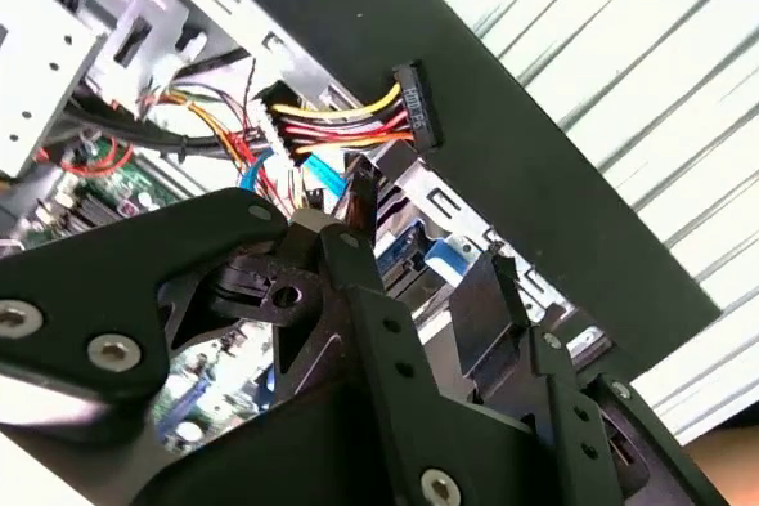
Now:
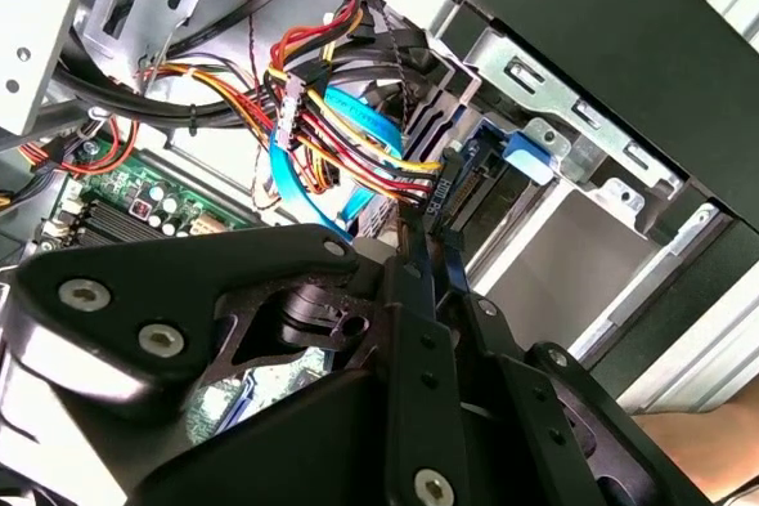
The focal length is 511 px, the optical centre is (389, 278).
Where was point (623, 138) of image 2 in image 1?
[525, 265]
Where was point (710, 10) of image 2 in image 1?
[605, 183]
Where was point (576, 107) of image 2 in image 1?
[486, 234]
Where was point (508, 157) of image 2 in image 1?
[428, 261]
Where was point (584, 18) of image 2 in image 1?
[497, 170]
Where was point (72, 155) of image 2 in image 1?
[72, 152]
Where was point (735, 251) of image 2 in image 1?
[610, 371]
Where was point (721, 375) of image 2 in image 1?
hidden
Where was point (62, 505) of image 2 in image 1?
hidden
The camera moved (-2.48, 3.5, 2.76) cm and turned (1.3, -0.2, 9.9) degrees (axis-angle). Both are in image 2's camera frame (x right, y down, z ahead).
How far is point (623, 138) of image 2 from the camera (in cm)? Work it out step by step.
Same point in image 1: (525, 265)
Lens distortion: small
Without the rotation = (525, 265) rotated by (-1.3, 0.2, -9.9) degrees = (524, 253)
Shift in y = 253 − 138 = 115 px
Pixels from centre = 253 − 278 = -25 px
Depth = (focal length × move down − pixels from centre × move ahead) ÷ shift = (511 × 3.5 − (-25) × 2.76) ÷ 115 = (1788.5 − (-69)) ÷ 115 = 1857.5 ÷ 115 = 16.2 cm
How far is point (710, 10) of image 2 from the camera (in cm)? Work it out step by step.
Same point in image 1: (605, 183)
Lens distortion: small
Without the rotation = (605, 183) rotated by (-1.3, 0.2, -9.9) degrees = (588, 159)
Shift in y = 159 − 10 = 149 px
Pixels from centre = 159 − 278 = -119 px
Depth = (focal length × move down − pixels from centre × move ahead) ÷ shift = (511 × 3.5 − (-119) × 2.76) ÷ 149 = (1788.5 − (-328.44)) ÷ 149 = 2116.94 ÷ 149 = 14.2 cm
